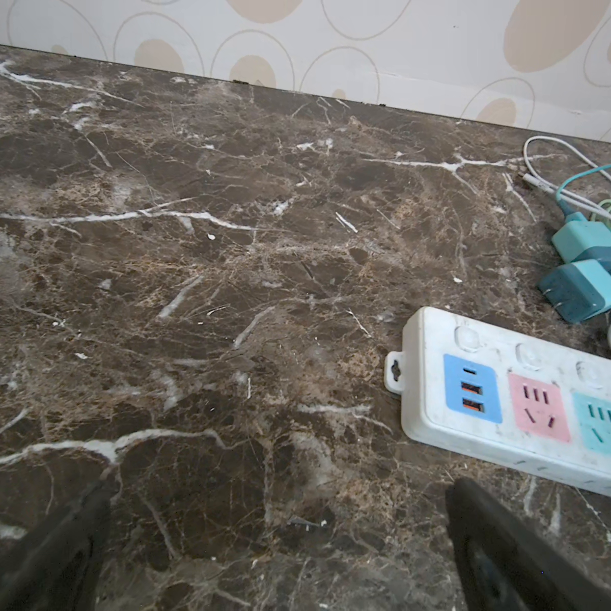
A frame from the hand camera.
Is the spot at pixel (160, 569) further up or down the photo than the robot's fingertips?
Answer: The spot at pixel (160, 569) is further down in the photo.
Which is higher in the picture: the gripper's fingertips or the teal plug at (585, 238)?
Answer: In the picture, the teal plug at (585, 238) appears higher than the gripper's fingertips.
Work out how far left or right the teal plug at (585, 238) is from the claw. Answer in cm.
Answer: Roughly 27.9 cm to the right.
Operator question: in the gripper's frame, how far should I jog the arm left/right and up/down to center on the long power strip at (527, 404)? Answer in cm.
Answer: Move 15.2 cm to the right and 5.3 cm down.
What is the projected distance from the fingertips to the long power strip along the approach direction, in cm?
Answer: Roughly 9.5 cm ahead of the tips.
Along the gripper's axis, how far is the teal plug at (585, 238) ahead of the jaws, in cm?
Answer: The teal plug at (585, 238) is 23.3 cm ahead.
